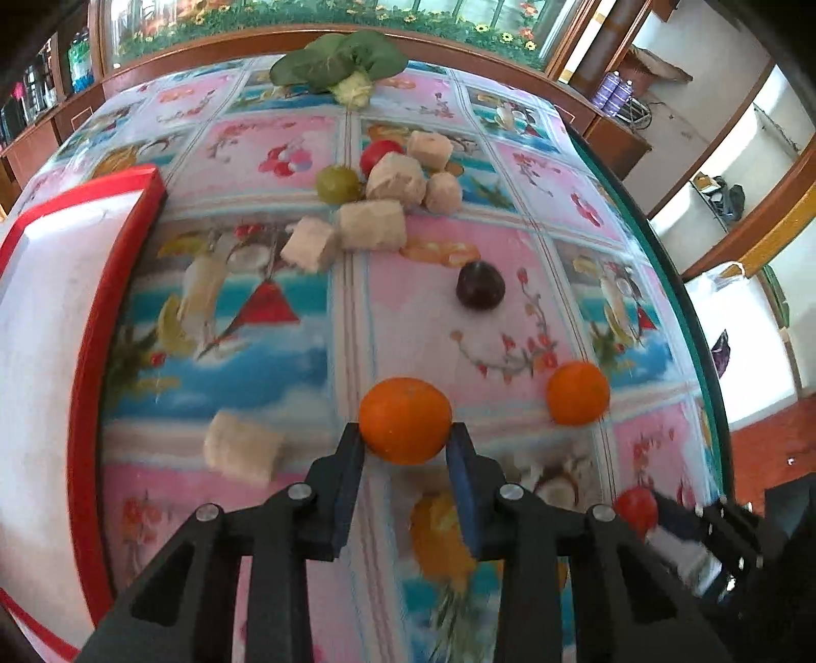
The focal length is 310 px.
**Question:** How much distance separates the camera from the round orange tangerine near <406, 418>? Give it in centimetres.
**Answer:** 10.5 centimetres

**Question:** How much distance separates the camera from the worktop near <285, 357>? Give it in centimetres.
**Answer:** 13.4 centimetres

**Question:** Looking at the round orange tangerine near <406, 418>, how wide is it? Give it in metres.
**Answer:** 0.034 metres

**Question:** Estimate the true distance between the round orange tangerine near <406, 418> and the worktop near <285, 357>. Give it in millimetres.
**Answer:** 65 millimetres

